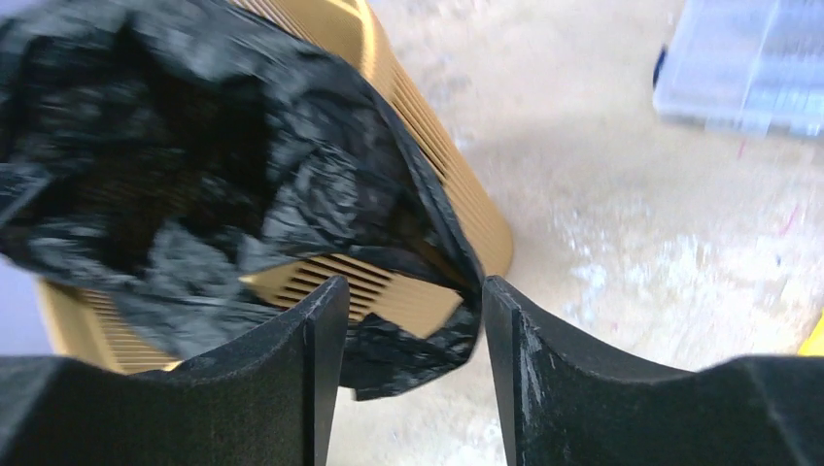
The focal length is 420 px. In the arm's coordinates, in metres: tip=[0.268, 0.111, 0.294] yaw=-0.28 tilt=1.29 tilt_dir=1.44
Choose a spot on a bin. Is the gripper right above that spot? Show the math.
Bin: at (101, 335)
Going straight down, the gripper lands at: (567, 386)
Error right in the picture ≈ -0.230 m
Error up in the picture ≈ 0.018 m
Picture right, in the arm's axes = (cos(yaw), sin(yaw)) = (cos(-0.28), sin(-0.28)) = (0.961, -0.276)
Picture up, in the arm's axes = (-sin(yaw), cos(yaw)) = (0.276, 0.961)
Move = error right × picture right + error up × picture up = -0.230 × (0.961, -0.276) + 0.018 × (0.276, 0.961) = (-0.216, 0.081) m
New position = tip + move = (0.268, 0.111) + (-0.216, 0.081) = (0.052, 0.192) m
Distance to move = √((-0.216)² + 0.081²) = 0.231 m
Lined up (within 0.02 m)? 0.231 ≥ 0.02, so no
